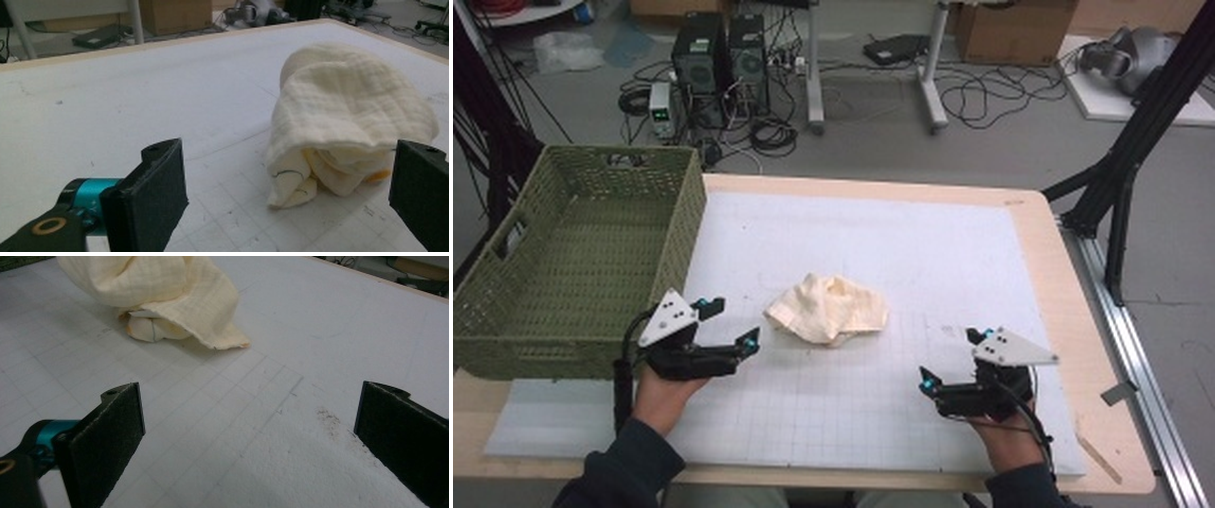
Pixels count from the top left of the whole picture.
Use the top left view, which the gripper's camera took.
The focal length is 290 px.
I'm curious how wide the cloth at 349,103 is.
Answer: 3.5 inches
